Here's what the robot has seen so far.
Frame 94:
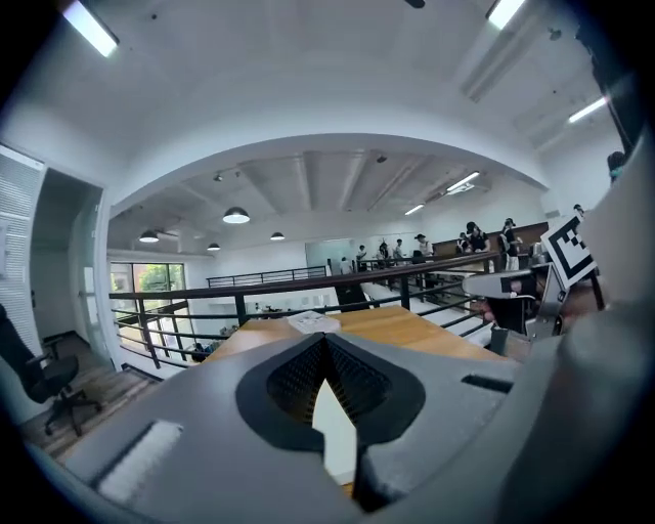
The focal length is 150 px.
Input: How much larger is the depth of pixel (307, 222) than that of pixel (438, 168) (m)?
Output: 3.42 meters.
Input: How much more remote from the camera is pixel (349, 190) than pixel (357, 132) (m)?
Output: 4.02 meters.
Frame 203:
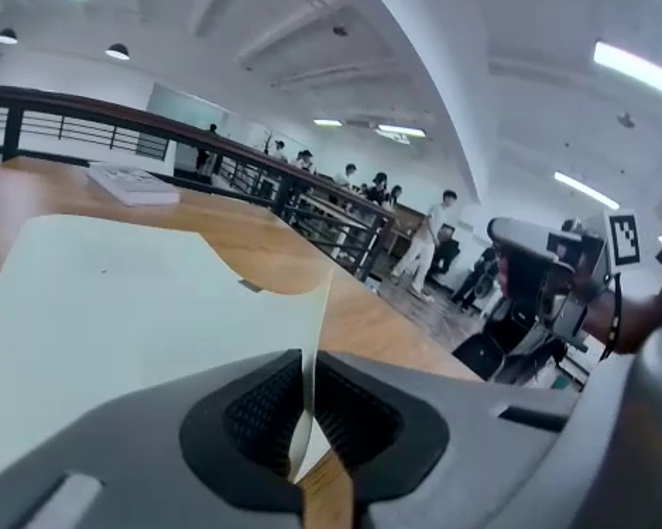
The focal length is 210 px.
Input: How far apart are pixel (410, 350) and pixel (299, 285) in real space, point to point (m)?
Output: 0.26 meters.
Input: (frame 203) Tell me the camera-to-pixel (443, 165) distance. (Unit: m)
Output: 5.11 meters.
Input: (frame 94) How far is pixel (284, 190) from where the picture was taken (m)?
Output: 4.74 meters.
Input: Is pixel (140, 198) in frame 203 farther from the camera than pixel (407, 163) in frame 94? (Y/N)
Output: N.
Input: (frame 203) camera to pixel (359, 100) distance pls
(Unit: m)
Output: 4.53 meters.
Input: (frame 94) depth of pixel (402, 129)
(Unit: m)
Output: 1.10 meters.
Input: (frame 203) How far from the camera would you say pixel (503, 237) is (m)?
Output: 0.19 meters.
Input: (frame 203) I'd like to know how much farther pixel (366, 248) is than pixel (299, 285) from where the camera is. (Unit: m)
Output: 1.75 meters.
